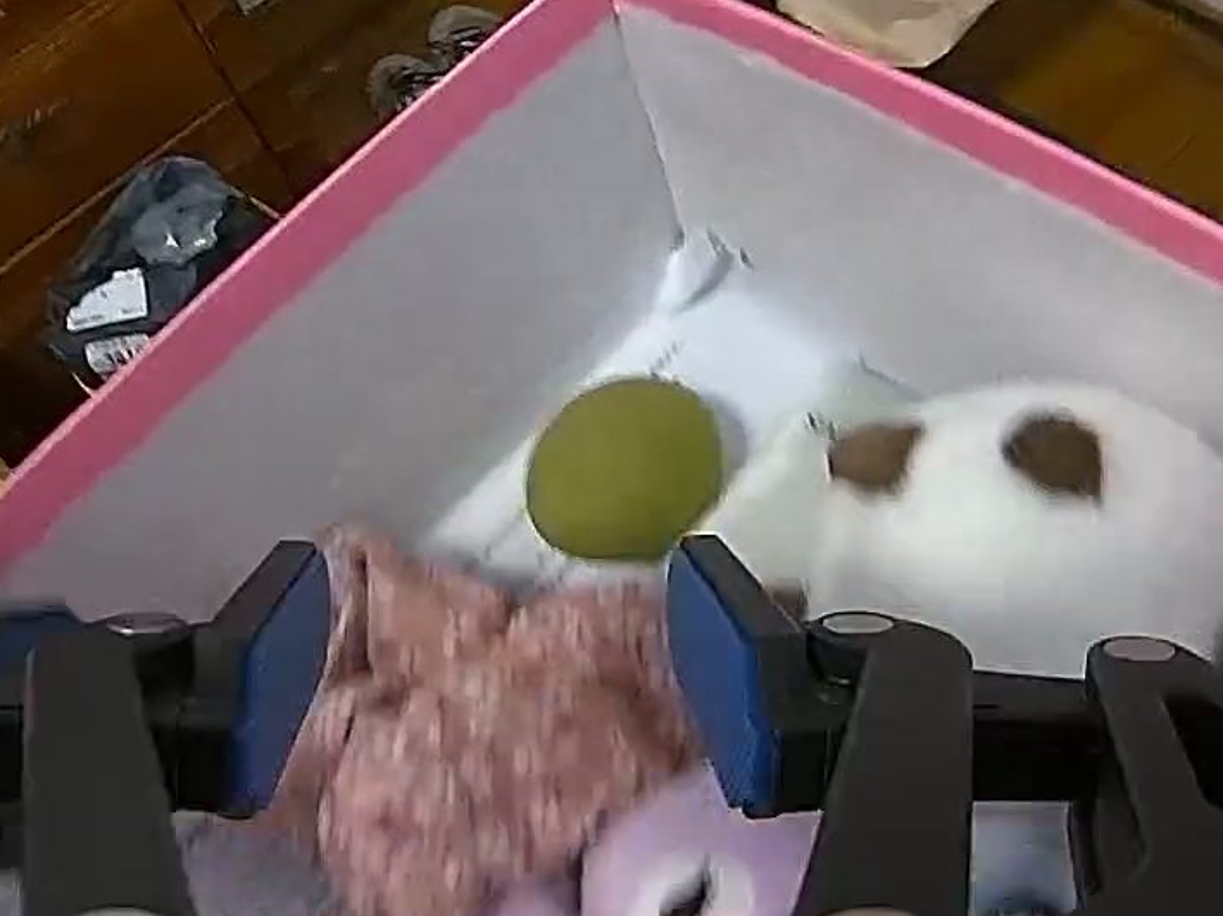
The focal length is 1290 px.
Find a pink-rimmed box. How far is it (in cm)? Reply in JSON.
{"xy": [235, 295], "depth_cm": 24.1}
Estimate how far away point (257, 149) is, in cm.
110.8
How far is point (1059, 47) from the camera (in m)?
1.17
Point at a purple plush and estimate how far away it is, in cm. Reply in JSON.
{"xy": [678, 873], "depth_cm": 20.4}
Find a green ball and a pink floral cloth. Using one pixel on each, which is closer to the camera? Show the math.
Green ball: pixel (625, 466), depth ≈ 29.7 cm
Pink floral cloth: pixel (471, 728), depth ≈ 21.8 cm
Comparison: 21.8 < 29.7
Closer to the camera: pink floral cloth
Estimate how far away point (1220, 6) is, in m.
1.14
